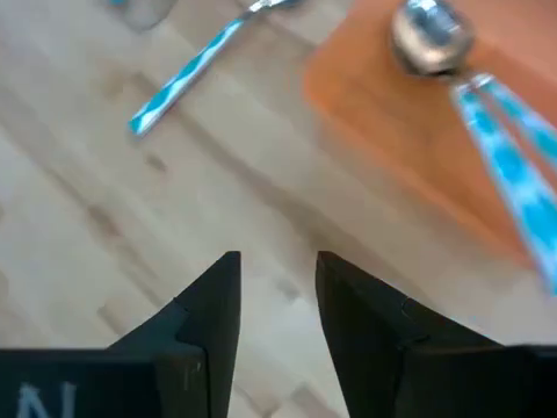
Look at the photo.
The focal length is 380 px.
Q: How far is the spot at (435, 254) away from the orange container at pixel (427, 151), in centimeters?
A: about 7.0 cm
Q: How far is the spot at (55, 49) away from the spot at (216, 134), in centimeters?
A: about 17.9 cm
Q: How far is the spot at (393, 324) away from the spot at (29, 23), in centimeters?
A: about 41.4 cm
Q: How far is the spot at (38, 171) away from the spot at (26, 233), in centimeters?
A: about 5.7 cm
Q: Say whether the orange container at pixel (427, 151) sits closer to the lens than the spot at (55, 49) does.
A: yep
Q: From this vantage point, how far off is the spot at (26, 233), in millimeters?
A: about 320 mm
